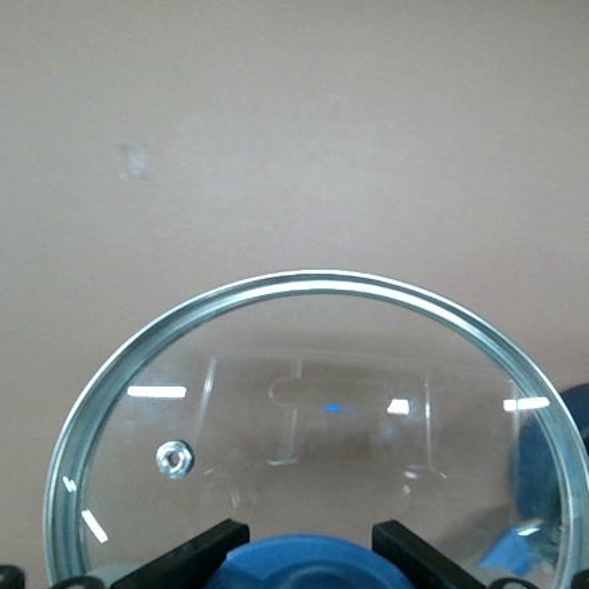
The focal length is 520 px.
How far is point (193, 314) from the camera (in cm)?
17.4
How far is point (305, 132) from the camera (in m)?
0.408
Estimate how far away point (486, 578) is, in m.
0.171
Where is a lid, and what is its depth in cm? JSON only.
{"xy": [286, 446], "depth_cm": 47.0}
